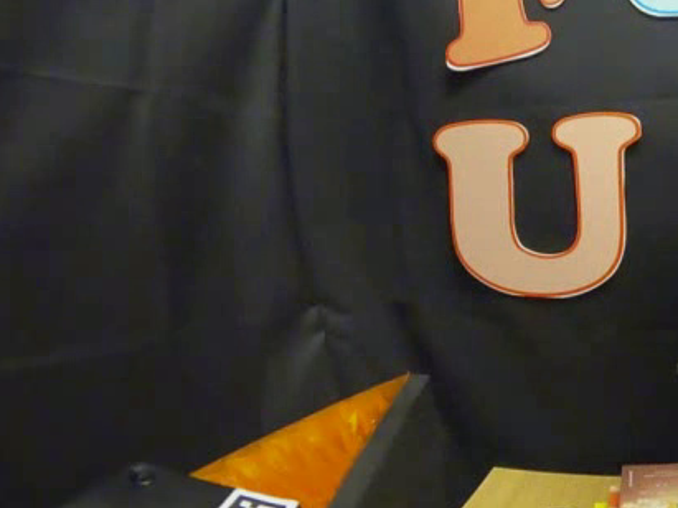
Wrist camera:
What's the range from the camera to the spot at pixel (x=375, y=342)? It's 36.5 inches away.
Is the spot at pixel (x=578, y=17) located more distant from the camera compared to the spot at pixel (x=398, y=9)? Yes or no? No.
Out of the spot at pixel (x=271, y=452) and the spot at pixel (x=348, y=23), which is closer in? Closer: the spot at pixel (x=271, y=452)
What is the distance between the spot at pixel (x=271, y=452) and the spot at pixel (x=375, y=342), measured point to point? approx 32.3 inches
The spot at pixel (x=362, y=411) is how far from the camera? 5.6 inches or so.
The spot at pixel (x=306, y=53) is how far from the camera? Roughly 34.6 inches from the viewpoint.
